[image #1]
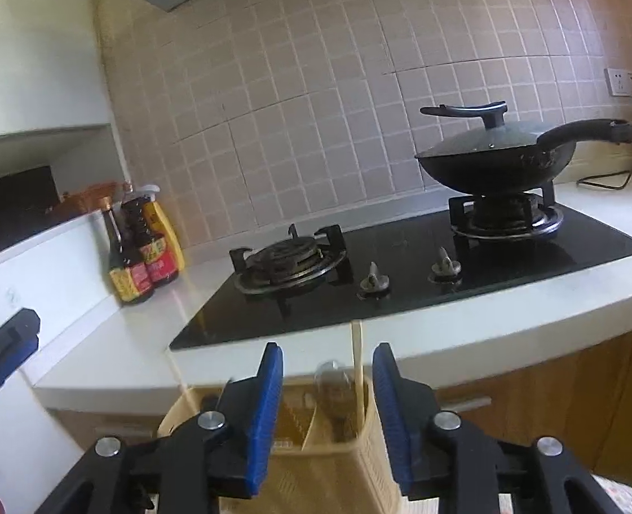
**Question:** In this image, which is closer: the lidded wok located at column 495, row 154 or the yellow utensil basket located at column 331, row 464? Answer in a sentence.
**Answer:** Weighing the lidded wok located at column 495, row 154 against the yellow utensil basket located at column 331, row 464 for camera distance, the nearer is the yellow utensil basket.

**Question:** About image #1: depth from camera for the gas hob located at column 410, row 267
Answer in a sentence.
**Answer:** The gas hob located at column 410, row 267 appears at a camera distance of 0.517 m.

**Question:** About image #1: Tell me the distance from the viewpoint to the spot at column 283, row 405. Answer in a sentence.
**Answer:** The spot at column 283, row 405 appears at a camera distance of 0.292 m.

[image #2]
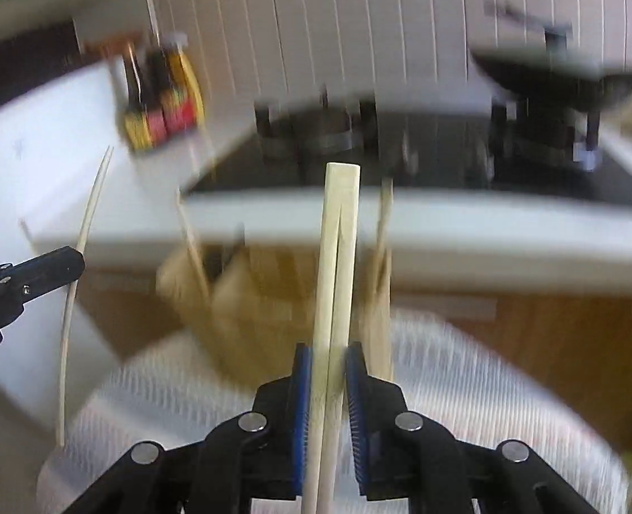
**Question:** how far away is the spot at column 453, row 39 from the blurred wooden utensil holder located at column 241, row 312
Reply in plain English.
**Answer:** Straight-line distance, the blurred wooden utensil holder located at column 241, row 312 to the spot at column 453, row 39: 0.787 m.

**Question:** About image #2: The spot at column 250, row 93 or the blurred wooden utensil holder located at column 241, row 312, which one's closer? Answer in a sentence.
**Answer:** Depth-wise, of the blurred wooden utensil holder located at column 241, row 312 and the spot at column 250, row 93, the nearer is the blurred wooden utensil holder located at column 241, row 312.

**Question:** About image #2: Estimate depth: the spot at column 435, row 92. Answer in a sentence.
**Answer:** By my estimate, the spot at column 435, row 92 is 0.749 m from the camera.

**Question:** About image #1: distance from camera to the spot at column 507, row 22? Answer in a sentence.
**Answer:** From the lens, the spot at column 507, row 22 is about 0.662 m away.

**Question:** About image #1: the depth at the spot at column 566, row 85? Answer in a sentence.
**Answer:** The range from the camera to the spot at column 566, row 85 is 0.687 m.

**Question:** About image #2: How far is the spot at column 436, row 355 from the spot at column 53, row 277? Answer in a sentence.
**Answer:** Measured in 3D, the distance from the spot at column 436, row 355 to the spot at column 53, row 277 is 0.334 m.

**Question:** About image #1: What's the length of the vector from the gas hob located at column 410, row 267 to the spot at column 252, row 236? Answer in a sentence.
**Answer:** The straight-line distance between the gas hob located at column 410, row 267 and the spot at column 252, row 236 is 0.545 m.

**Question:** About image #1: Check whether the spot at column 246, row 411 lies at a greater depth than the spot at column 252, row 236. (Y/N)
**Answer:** N.

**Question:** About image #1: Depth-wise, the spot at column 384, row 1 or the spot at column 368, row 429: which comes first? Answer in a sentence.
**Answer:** Of the spot at column 384, row 1 and the spot at column 368, row 429, the camera is closer to the spot at column 368, row 429.

